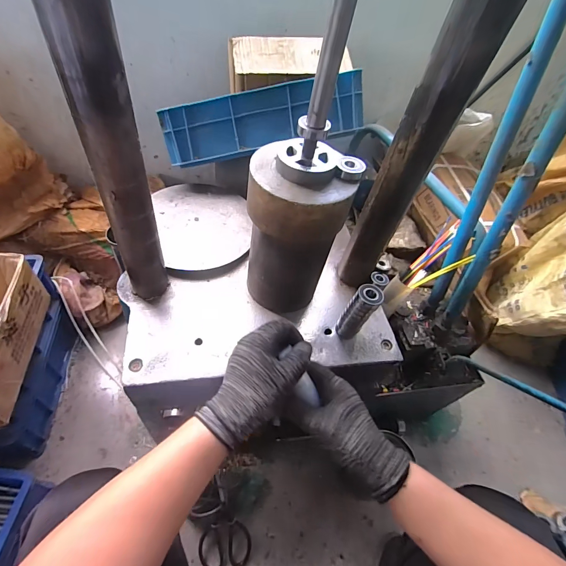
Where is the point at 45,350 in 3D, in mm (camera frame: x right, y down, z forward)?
(-607, 171, 778)

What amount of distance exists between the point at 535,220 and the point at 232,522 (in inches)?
47.92

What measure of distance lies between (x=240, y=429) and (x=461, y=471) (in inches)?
32.69

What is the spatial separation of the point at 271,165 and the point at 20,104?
2.804 ft

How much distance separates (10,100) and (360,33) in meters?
0.955

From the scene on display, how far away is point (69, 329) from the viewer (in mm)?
905

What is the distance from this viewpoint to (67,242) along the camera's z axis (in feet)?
2.862

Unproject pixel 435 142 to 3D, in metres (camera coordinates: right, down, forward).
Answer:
(0.194, -0.182, 0.431)

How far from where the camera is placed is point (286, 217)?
0.407m

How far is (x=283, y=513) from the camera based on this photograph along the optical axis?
0.783 meters

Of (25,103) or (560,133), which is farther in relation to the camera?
(25,103)

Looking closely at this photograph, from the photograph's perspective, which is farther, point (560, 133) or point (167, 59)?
point (167, 59)

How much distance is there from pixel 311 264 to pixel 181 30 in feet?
2.336

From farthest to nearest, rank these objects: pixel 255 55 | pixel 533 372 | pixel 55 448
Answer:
pixel 533 372, pixel 55 448, pixel 255 55

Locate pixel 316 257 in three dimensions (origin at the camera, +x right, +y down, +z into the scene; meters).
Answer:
(0.051, -0.043, 0.537)

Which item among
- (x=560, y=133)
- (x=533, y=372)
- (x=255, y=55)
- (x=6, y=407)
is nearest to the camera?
(x=560, y=133)

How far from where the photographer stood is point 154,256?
0.496 meters

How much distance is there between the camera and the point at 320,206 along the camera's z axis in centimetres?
39.4

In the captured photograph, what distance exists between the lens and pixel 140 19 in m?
0.740

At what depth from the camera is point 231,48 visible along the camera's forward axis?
2.135 ft

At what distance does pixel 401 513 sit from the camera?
1.157 feet

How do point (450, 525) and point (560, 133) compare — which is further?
point (560, 133)

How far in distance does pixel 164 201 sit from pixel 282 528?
797 millimetres
